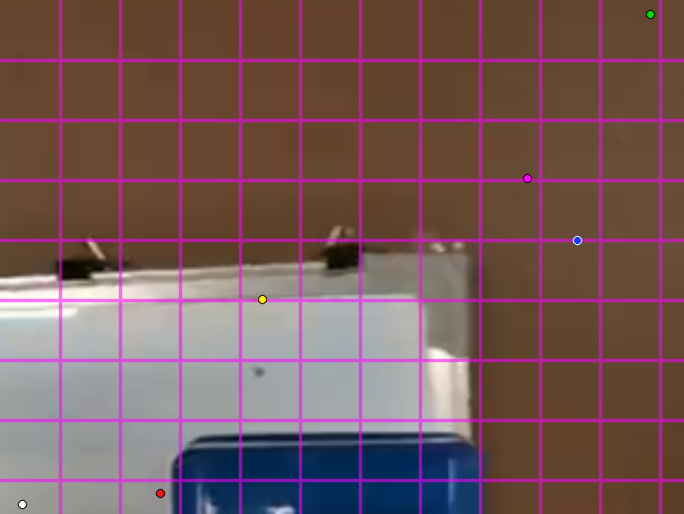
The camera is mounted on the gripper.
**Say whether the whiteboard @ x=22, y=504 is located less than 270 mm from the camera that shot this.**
nope

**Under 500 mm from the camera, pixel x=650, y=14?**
yep

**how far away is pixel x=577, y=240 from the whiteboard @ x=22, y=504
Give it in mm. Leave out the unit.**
280

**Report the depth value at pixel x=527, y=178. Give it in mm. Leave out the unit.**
380

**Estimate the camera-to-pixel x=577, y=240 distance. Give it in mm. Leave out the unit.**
377

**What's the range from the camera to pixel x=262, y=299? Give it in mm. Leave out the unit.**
374

